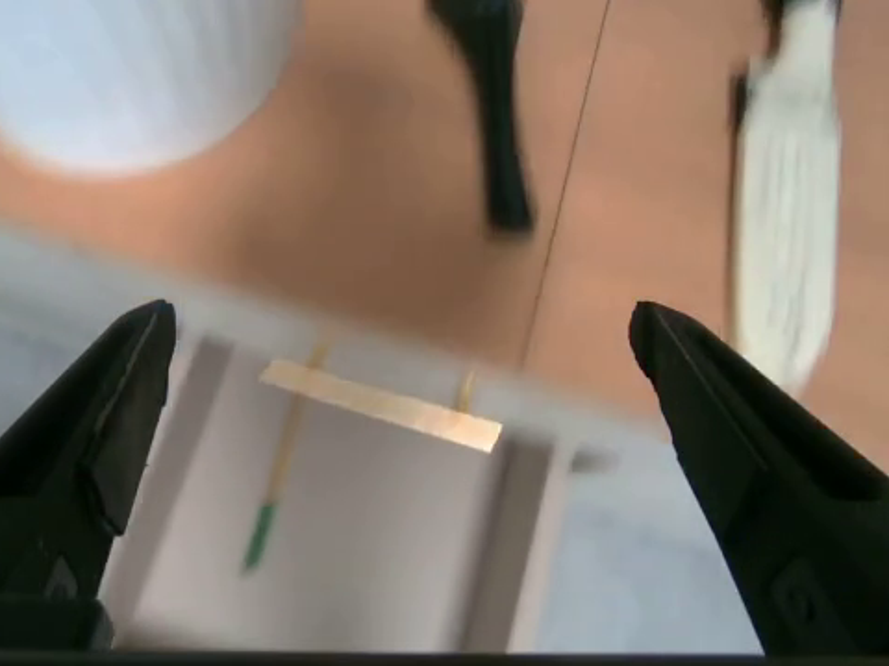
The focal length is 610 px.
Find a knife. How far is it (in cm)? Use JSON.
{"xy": [789, 204], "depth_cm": 28.0}
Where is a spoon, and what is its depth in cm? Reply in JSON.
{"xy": [493, 111], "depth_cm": 26.8}
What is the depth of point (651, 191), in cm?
28.3
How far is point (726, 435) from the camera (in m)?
0.092
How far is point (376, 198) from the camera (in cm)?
27.3
